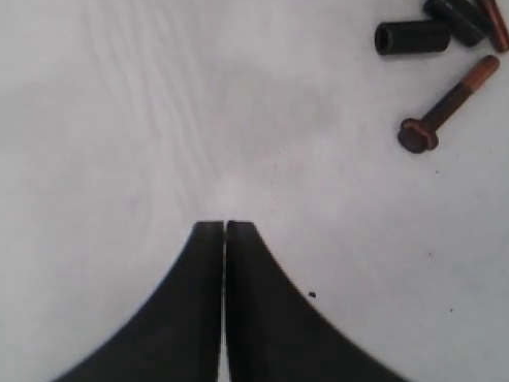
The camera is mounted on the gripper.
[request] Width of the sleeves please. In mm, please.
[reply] 17 millimeters
